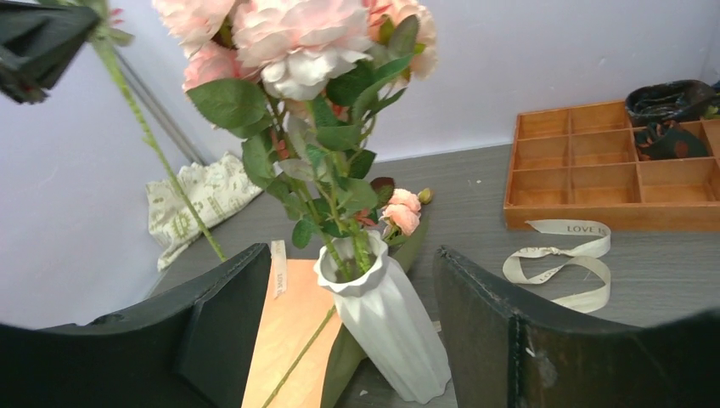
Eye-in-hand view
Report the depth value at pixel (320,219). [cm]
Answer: 32.8 centimeters
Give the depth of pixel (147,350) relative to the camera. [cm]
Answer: 6.3 centimeters
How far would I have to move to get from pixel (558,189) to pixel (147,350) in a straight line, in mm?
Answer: 644 millimeters
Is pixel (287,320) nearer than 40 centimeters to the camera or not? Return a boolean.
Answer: False
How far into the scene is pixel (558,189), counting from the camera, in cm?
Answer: 59.2 centimeters
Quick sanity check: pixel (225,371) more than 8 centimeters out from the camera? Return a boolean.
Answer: True
